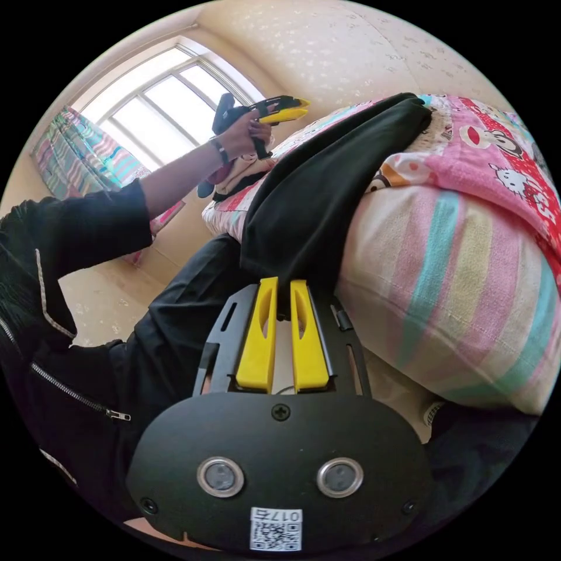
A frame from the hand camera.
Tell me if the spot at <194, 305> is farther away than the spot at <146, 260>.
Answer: no
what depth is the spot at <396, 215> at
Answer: 11.9 cm from the camera.
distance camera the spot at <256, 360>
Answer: Close to 6.7 cm.
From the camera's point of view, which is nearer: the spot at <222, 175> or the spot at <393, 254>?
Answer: The spot at <393, 254> is nearer the lens.
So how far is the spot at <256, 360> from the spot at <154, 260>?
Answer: ~167.5 cm
